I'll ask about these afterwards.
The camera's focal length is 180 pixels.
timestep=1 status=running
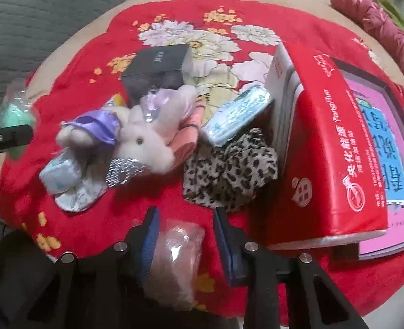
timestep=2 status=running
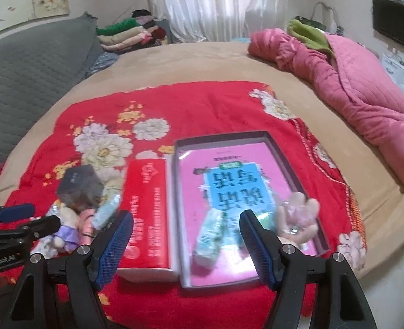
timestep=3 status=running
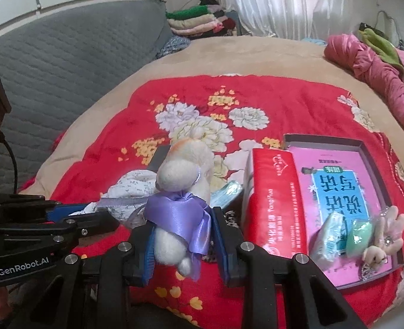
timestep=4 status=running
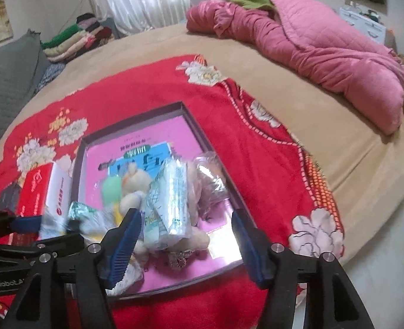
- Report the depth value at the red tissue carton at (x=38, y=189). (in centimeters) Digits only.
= 17.2
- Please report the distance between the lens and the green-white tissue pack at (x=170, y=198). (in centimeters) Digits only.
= 14.3
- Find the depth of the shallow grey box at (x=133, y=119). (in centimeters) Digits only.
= 33.4
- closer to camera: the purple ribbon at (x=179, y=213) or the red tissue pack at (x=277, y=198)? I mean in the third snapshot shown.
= purple ribbon
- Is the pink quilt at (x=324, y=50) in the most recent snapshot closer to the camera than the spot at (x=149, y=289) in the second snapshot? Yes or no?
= no
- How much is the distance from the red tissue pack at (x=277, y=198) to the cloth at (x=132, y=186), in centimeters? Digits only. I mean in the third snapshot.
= 15.9
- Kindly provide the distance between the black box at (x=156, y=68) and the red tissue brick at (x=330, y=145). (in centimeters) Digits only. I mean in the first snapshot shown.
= 17.4
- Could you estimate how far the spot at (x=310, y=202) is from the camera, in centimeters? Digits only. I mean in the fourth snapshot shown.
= 20.8
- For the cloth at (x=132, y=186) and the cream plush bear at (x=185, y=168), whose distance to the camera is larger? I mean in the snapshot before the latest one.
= cloth
